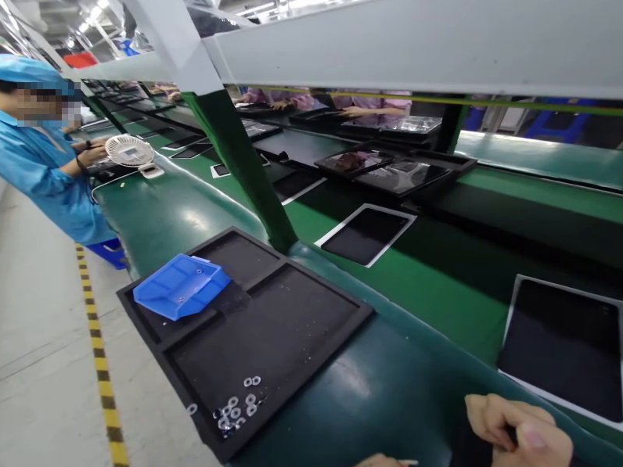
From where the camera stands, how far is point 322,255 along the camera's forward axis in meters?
0.535

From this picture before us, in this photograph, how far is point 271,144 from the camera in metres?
1.271

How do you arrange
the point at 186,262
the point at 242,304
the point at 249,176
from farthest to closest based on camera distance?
1. the point at 186,262
2. the point at 242,304
3. the point at 249,176

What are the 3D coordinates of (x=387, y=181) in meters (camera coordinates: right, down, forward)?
(0.216, -0.195, 0.673)

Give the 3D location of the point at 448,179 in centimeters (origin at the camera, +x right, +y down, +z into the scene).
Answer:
(39.6, -20.7, 67.6)

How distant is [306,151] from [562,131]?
210.8 centimetres

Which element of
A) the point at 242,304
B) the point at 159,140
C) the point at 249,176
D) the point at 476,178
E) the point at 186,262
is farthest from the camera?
the point at 159,140

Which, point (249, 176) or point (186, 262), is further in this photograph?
point (186, 262)

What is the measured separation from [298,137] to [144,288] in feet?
3.651

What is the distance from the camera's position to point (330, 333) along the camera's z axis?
0.399m

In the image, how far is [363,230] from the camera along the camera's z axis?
1.919 ft

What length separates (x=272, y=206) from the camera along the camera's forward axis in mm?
453

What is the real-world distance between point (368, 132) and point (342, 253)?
0.710m

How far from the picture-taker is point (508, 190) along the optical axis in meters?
0.591

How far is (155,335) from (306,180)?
2.186 ft

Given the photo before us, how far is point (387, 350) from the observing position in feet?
1.219

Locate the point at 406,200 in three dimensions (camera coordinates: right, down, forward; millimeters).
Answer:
(258, -119, 643)

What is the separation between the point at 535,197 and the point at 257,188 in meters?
0.648

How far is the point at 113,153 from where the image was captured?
3.325 feet

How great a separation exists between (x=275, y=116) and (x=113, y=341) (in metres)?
1.991

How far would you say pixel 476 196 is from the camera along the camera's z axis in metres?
0.599

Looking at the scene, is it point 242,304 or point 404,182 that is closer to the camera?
point 242,304

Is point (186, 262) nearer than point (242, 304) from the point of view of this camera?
No
